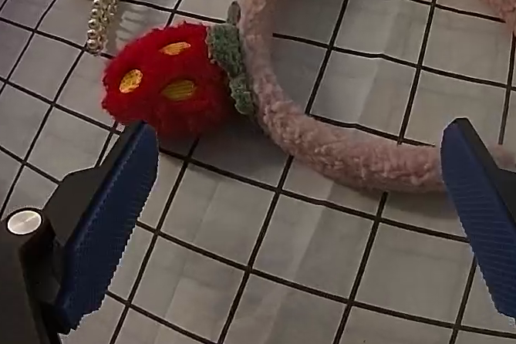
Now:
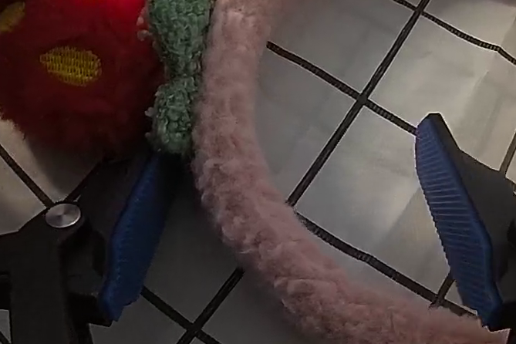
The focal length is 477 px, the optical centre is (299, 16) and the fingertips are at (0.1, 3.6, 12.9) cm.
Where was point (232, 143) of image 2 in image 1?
[273, 95]
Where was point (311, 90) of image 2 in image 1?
[302, 49]
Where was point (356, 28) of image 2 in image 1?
[317, 8]
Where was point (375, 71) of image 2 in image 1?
[333, 30]
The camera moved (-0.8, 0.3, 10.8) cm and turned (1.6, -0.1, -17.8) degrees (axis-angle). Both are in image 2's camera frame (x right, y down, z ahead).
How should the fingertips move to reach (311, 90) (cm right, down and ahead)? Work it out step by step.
Same point in image 1: (302, 49)
Lens distortion: small
Without the rotation = (302, 49) rotated by (-1.6, 0.1, 17.8) degrees = (291, 62)
Disparity in y = 62 − 90 = -28 px
Pixels from centre = 62 − 16 = 46 px
Depth = (focal length × move down − pixels from centre × move ahead) ÷ disparity = (477 × 0.3 − 46 × 10.8) ÷ (-28) = (143.1 − 496.8) ÷ (-28) = -353.7 ÷ (-28) = 12.6 cm
Right of the camera = (x − centre x) × depth ÷ focal length = (311 − 299) × 12.6 ÷ 477 = 0.3 cm
Down from the camera = (y − centre y) × depth ÷ focal length = (90 − 16) × 12.6 ÷ 477 = 2.0 cm
Offset = (right, down, depth) − fingertips = (0.3, 2.0, 12.6) − (0.1, 3.6, 12.9) = (0.2, -1.6, -0.3) cm
If I closed now, would that point be between the fingertips? maybe
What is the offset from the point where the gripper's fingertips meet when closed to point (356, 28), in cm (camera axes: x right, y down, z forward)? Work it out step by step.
Same point in image 1: (317, 8)
Lens distortion: small
Without the rotation = (317, 8) rotated by (-1.6, 0.1, 17.8) degrees = (317, 27)
Disparity in x = 317 − 356 = -39 px
Pixels from centre = 317 − 299 = 18 px
Depth = (focal length × move right − pixels from centre × move ahead) ÷ disparity = (477 × (-0.8) − 18 × 10.8) ÷ (-39) = (-381.6 − 194.4) ÷ (-39) = -576 ÷ (-39) = 14.8 cm
Right of the camera = (x − centre x) × depth ÷ focal length = (356 − 299) × 14.8 ÷ 477 = 1.8 cm
Down from the camera = (y − centre y) × depth ÷ focal length = (28 − 16) × 14.8 ÷ 477 = 0.4 cm
Offset = (right, down, depth) − fingertips = (1.8, 0.4, 14.8) − (0.1, 3.6, 12.9) = (1.7, -3.2, 1.9) cm
If I closed now, would that point be between the fingertips? no
